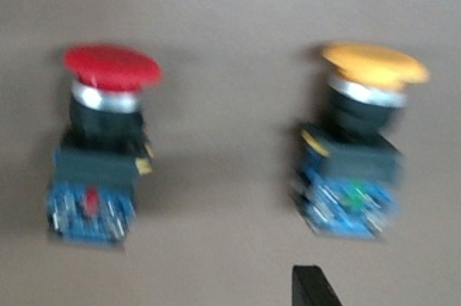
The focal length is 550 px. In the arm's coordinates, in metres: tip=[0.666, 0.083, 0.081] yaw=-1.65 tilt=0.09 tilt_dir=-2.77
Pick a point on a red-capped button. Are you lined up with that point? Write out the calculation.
Red-capped button: pixel (101, 148)
Spot straight below the gripper: (133, 199)
Offset right in the image ≈ -0.012 m
Offset up in the image ≈ 0.021 m
Image right, in the arm's axes = (cos(yaw), sin(yaw)) = (cos(-1.65), sin(-1.65)) = (-0.079, -0.997)
Image up, in the arm's axes = (-sin(yaw), cos(yaw)) = (0.997, -0.079)
Move = offset right × image right + offset up × image up = -0.012 × (-0.079, -0.997) + 0.021 × (0.997, -0.079) = (0.022, 0.010) m
New position = tip + move = (0.666, 0.083) + (0.022, 0.010) = (0.688, 0.093) m
Length of the move = √(0.022² + 0.010²) = 0.024 m
Lined up (within 0.02 m)? 0.024 ≥ 0.02, so no
